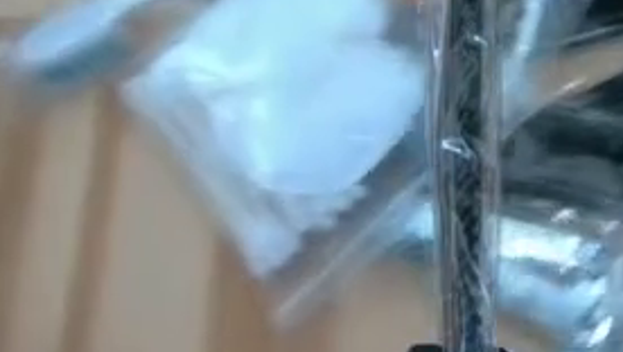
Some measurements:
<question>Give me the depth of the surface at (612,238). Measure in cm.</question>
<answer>21.5</answer>
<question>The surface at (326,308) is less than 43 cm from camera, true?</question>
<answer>Yes</answer>
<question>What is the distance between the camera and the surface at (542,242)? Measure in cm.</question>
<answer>21.3</answer>
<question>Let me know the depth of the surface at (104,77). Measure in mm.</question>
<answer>256</answer>
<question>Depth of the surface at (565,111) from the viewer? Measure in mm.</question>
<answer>232</answer>
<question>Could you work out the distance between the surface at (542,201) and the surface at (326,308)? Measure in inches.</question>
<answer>2.9</answer>
